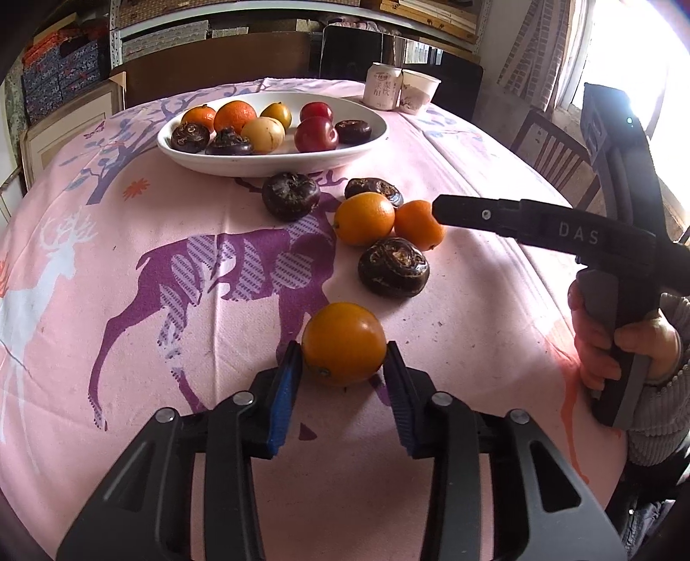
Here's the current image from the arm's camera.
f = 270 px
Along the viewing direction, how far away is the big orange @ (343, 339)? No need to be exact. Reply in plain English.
About 101 mm from the camera.
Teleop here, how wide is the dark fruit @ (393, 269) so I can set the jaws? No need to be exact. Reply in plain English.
43 mm wide.
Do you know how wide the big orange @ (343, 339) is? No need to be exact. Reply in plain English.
Approximately 35 mm.
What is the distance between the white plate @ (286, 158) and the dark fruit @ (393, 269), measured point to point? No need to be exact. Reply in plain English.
~109 mm
